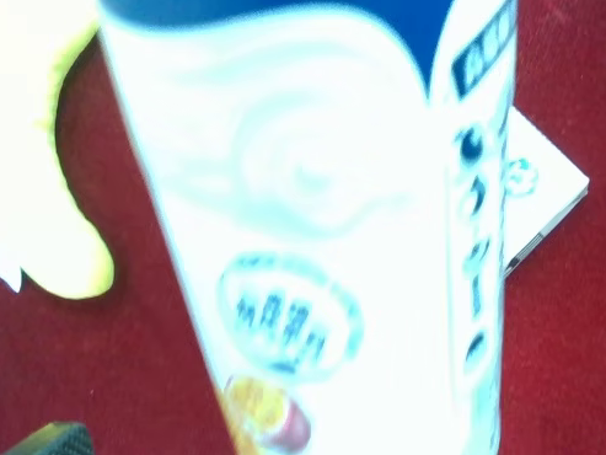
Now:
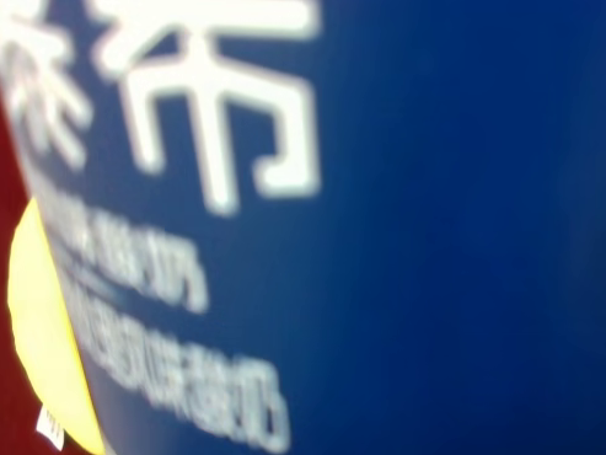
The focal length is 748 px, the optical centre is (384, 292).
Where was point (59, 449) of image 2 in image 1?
[15, 289]
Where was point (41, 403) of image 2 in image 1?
out of view
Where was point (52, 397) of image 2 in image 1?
[6, 231]
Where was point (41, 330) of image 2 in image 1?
out of view
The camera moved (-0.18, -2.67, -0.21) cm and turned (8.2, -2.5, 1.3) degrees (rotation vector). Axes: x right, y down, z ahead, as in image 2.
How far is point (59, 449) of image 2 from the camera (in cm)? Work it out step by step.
Same point in image 1: (15, 289)
Lens distortion: small
Corrected for the turn = (15, 289) rotated by (-8.2, 2.5, -1.3) degrees = (52, 404)
Disparity in y = 404 − 449 = -45 px
Pixels from centre = 404 − 292 = 112 px
Depth = (focal length × move down − pixels from centre × move ahead) ÷ disparity = (748 × (-2.67) − 112 × (-0.21)) ÷ (-45) = (-1997.16 − (-23.52)) ÷ (-45) = -1973.64 ÷ (-45) = 43.9 cm
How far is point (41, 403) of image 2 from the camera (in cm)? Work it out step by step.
Same point in image 1: out of view, so can't triangulate
Depth ≈ 45.4 cm
